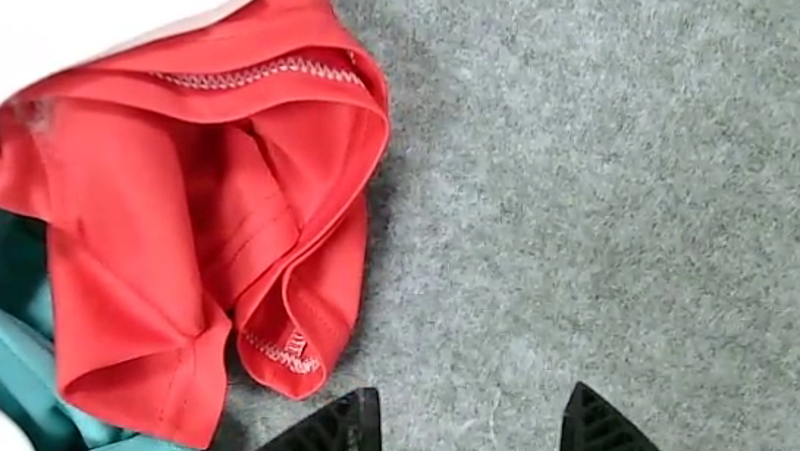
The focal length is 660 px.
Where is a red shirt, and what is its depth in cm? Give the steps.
Pixel: (195, 166)
Endpoints: (111, 57), (317, 388)
Size in pixels = sqrt((317 - 111)^2 + (388 - 57)^2) = 390 px
Real size ≈ 11.4 cm
Depth = focal length * real size / size in pixels = 660 * 11.4 / 390 = 19.3 cm
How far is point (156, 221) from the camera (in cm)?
17.9
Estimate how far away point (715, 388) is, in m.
0.258
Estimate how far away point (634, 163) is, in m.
0.245
